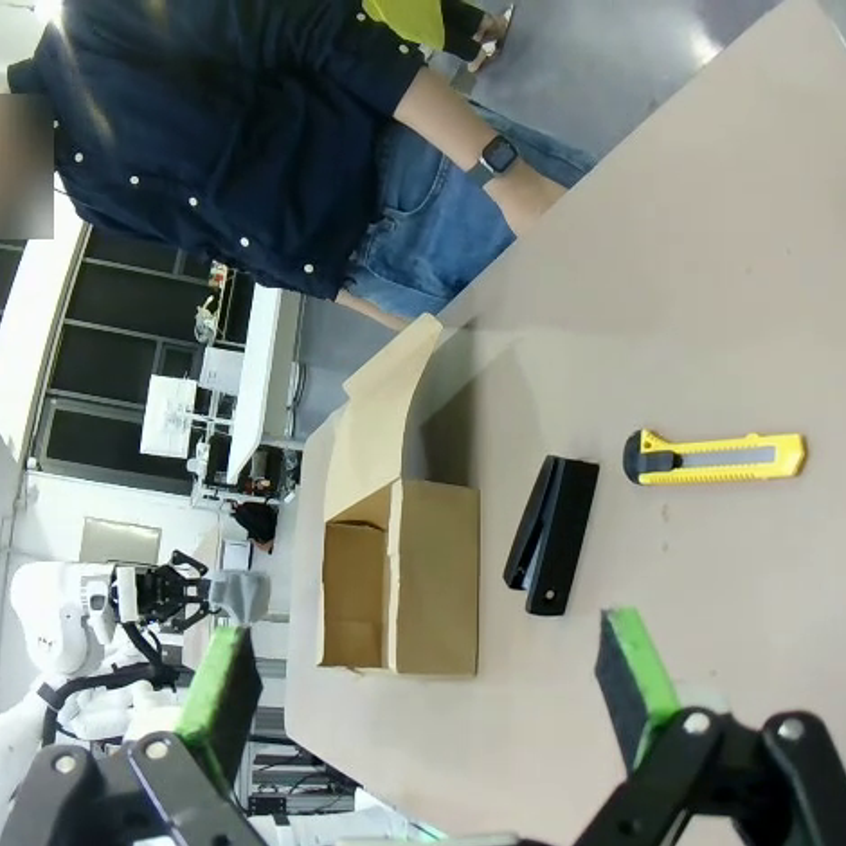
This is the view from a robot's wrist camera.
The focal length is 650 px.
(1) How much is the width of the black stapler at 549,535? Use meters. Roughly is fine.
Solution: My estimate is 0.05 meters.
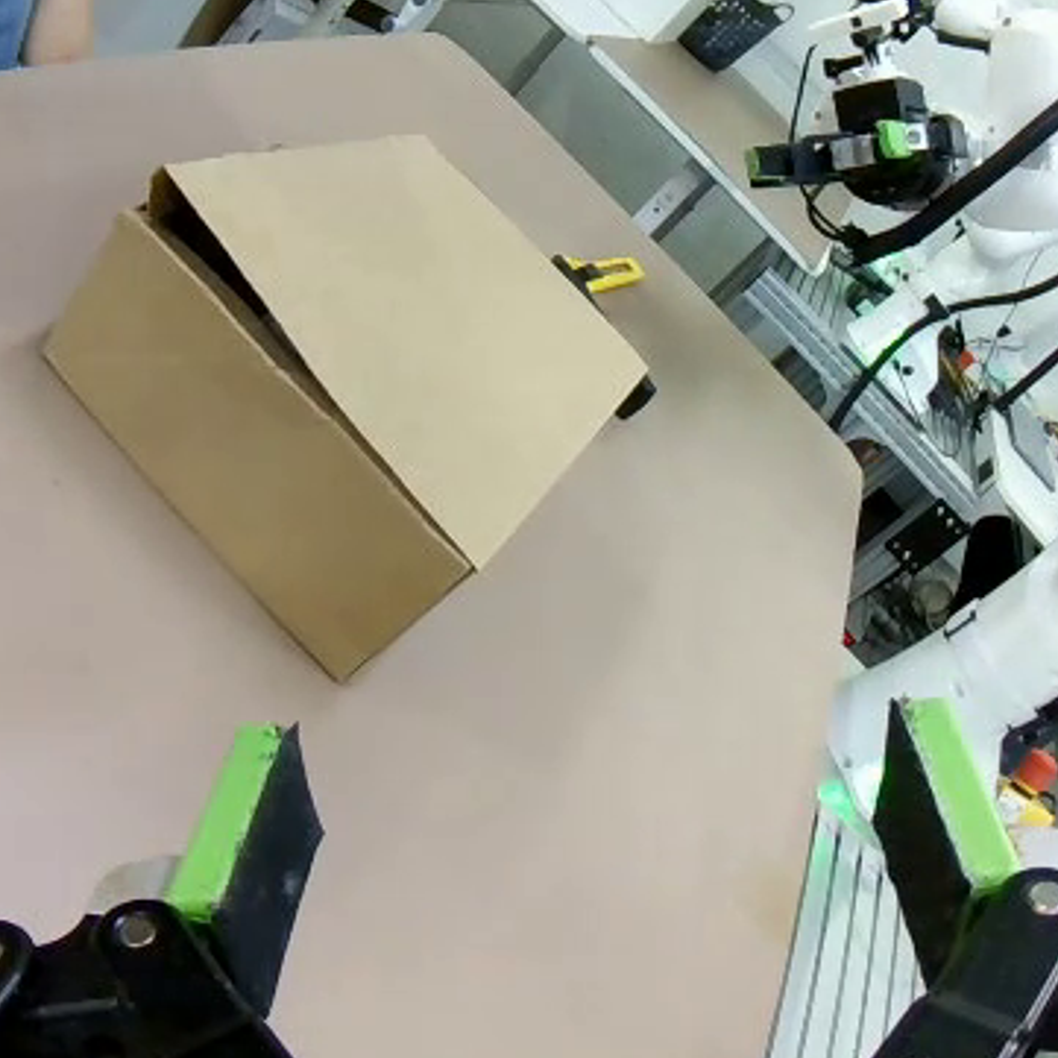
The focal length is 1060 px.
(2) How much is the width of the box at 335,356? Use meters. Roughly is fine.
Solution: My estimate is 0.19 meters.
